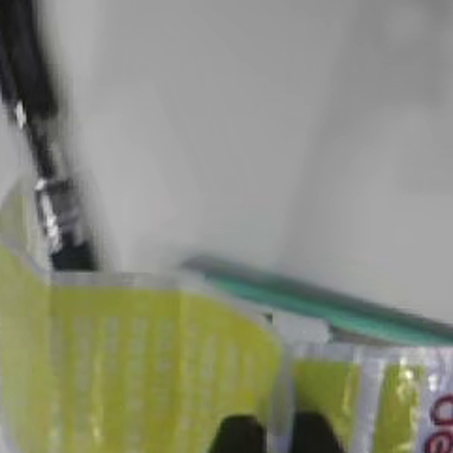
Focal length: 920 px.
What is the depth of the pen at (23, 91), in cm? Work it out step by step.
Real size ≈ 1.3 cm
Opposite edges: (2, 98), (49, 84)
Size in the image = √((49 - 2)² + (98 - 84)²) = 49 px
Depth = focal length × real size / size in the image = 920 × 1.3 / 49 = 24.4 cm
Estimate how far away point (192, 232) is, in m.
0.27
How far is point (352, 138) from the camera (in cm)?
25.9
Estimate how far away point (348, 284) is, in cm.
26.5
